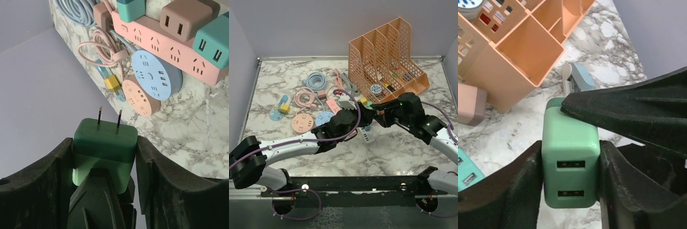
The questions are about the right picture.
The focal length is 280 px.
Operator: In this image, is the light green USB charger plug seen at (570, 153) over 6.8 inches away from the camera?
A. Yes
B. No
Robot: B
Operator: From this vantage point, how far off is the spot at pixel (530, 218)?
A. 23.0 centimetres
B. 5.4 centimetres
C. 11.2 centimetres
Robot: C
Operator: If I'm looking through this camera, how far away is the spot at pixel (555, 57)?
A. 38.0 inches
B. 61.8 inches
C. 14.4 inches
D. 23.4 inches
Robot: C
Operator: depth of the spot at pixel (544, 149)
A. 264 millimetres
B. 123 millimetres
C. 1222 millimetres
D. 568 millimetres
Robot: B
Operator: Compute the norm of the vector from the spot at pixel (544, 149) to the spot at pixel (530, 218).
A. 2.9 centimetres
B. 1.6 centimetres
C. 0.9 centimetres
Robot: A
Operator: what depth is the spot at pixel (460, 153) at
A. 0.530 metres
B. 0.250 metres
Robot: B
